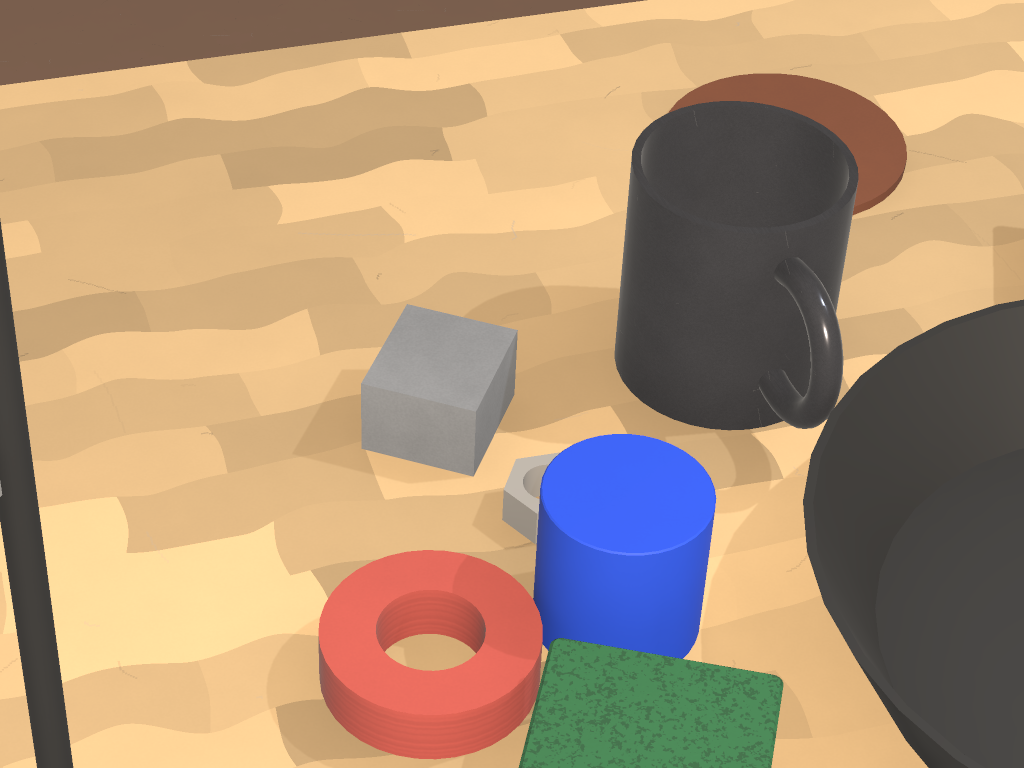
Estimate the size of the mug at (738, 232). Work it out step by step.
True size ≈ 10.9 cm
Endpoints: (723, 429), (749, 102)
Size in pixels = √((749 − 723)² + (429 − 102)²) = 328 px
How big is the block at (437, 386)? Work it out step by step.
True size ≈ 5.1 cm
Endpoints: (419, 462), (455, 316)
Size in pixels = √((455 − 419)² + (462 − 316)²) = 150 px
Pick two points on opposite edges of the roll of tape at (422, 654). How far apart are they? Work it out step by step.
True size ≈ 6.4 cm
Endpoints: (319, 654), (541, 654)
Size in pixels = 541 − 319 = 222 px
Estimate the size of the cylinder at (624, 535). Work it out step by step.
True size ≈ 6.3 cm
Endpoints: (618, 647), (631, 434)
Size in pixels = √((631 − 618)² + (647 − 434)²) = 213 px
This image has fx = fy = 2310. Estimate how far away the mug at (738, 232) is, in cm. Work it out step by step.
Distance = focal length × true size / size in pixels = 2310 × 10.9 / 328 = 76.8 cm
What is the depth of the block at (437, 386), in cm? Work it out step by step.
Distance = focal length × true size / size in pixels = 2310 × 5.1 / 150 = 78.5 cm
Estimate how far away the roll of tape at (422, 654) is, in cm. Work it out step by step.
Distance = focal length × true size / size in pixels = 2310 × 6.4 / 222 = 66.6 cm
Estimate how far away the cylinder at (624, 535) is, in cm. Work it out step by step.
Distance = focal length × true size / size in pixels = 2310 × 6.3 / 213 = 68.3 cm
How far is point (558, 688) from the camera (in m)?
0.64
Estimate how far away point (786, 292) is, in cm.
73.3
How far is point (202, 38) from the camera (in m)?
2.54
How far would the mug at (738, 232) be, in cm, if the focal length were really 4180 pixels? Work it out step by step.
Distance = focal length × true size / size in pixels = 4180 × 10.9 / 328 = 138.9 cm
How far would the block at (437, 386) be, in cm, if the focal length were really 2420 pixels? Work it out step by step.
Distance = focal length × true size / size in pixels = 2420 × 5.1 / 150 = 82.3 cm
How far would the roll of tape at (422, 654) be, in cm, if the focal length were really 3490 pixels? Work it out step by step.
Distance = focal length × true size / size in pixels = 3490 × 6.4 / 222 = 100.6 cm
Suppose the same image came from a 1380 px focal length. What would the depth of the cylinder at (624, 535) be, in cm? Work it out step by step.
Distance = focal length × true size / size in pixels = 1380 × 6.3 / 213 = 40.8 cm
